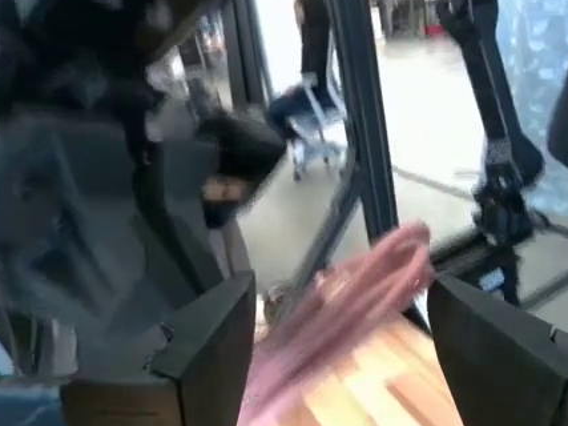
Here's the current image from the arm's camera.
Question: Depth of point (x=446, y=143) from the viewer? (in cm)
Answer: 343.5 cm

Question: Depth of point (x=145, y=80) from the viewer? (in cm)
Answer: 15.3 cm

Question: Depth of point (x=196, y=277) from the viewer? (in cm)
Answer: 12.2 cm

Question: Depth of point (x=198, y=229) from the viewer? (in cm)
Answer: 13.5 cm

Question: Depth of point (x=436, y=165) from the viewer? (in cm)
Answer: 313.4 cm

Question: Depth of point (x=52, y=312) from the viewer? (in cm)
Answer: 12.2 cm

